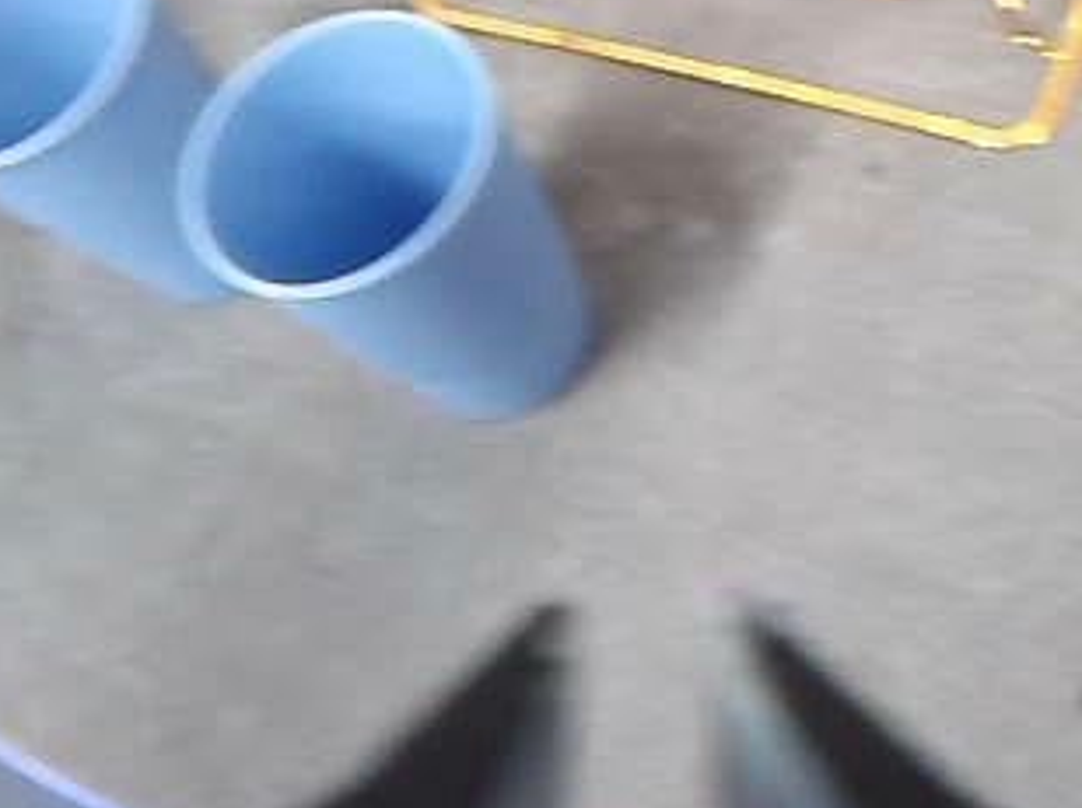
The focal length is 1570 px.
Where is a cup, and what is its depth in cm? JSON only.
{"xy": [362, 194], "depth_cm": 44.5}
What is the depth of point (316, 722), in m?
0.44
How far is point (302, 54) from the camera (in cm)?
40.8
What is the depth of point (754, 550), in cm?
42.3
